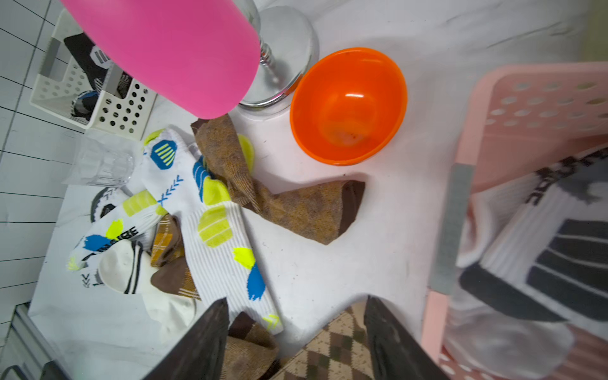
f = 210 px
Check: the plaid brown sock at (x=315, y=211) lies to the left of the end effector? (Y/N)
N

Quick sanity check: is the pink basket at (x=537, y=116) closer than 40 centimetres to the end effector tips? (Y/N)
Y

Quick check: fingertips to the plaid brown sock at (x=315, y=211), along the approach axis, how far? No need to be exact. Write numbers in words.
fourteen centimetres

